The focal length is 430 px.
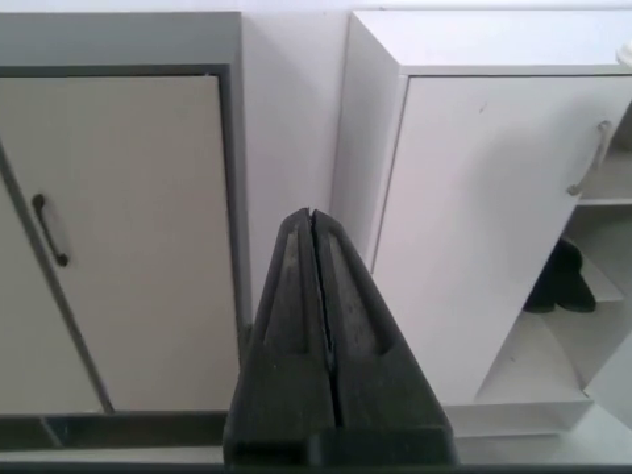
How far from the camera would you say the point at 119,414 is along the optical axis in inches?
28.19

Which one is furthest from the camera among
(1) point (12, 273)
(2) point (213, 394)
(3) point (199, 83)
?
(2) point (213, 394)

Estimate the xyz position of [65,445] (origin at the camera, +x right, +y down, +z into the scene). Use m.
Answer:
(-0.480, 0.400, 0.776)

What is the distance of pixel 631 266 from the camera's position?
75.4cm

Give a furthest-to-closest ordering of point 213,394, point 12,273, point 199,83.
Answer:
1. point 213,394
2. point 12,273
3. point 199,83

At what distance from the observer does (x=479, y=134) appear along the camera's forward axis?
47.1cm

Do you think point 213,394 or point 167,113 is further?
point 213,394

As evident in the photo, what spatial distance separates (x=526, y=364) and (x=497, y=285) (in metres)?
0.361

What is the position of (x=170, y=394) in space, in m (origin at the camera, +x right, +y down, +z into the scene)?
(-0.244, 0.263, 0.697)

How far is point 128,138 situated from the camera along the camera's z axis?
0.424 m

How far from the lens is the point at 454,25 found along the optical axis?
1.822ft

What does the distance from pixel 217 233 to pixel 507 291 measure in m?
0.411

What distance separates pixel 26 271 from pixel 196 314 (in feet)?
0.726

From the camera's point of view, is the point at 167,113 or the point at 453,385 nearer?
the point at 167,113

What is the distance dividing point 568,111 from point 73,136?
19.95 inches

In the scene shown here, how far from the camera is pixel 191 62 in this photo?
39.3 centimetres

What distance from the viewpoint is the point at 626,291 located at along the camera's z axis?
76.5cm

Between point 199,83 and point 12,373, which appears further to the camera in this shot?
point 12,373

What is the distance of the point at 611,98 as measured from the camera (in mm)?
466

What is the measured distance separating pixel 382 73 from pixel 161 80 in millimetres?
230

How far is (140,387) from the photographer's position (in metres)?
0.679

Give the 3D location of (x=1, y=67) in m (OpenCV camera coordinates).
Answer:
(-0.288, -0.156, 0.371)

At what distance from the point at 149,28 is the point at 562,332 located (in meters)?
0.923
